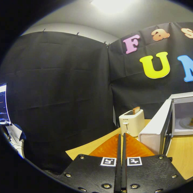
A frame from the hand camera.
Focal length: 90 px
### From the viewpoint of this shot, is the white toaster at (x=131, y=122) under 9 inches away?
no

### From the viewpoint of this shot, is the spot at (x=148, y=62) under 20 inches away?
no

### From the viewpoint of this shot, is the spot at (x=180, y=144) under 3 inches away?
no

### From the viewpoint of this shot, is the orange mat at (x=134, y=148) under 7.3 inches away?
yes

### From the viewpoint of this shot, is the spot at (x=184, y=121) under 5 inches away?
no

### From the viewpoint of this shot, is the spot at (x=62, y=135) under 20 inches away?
no

